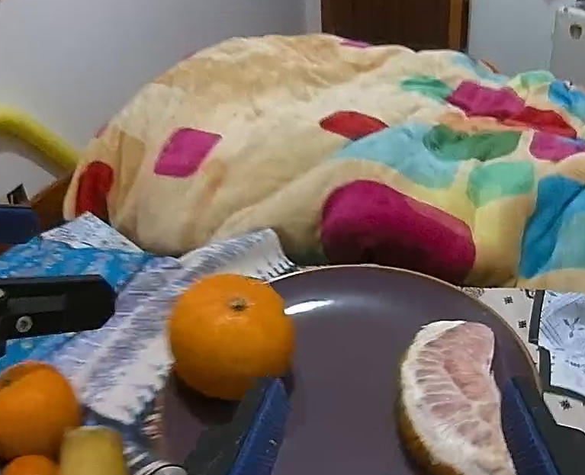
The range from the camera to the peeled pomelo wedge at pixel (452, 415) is 18.9 centimeters.
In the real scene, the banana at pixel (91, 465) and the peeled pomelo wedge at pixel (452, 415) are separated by 16.9 centimeters, point to point.
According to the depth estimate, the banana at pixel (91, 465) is 18.7 centimeters from the camera.
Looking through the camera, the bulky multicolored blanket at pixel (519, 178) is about 46.9 centimeters away.
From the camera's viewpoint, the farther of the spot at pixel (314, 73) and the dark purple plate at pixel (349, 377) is the spot at pixel (314, 73).
